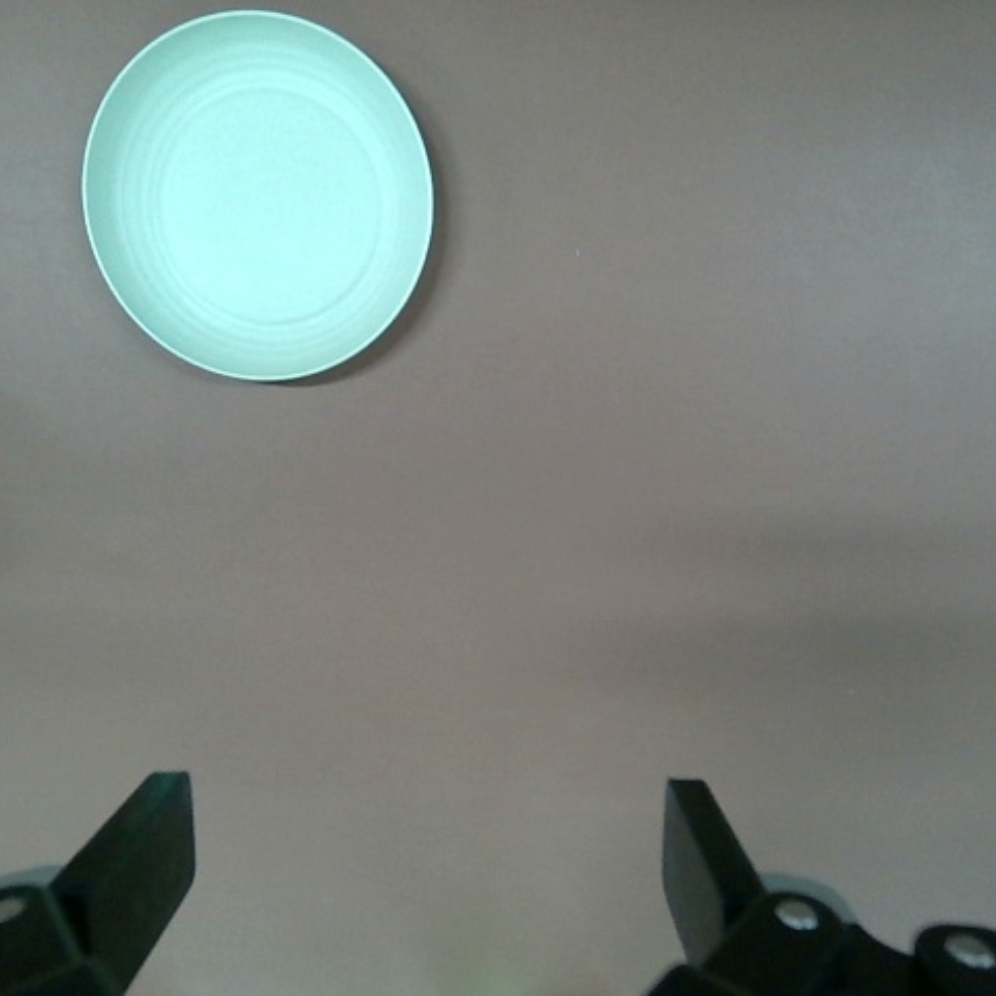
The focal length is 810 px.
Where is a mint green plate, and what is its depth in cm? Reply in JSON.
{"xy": [260, 181], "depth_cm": 53.2}
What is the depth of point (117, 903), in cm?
11.9
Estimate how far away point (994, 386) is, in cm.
54.5
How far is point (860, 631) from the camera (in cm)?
57.9
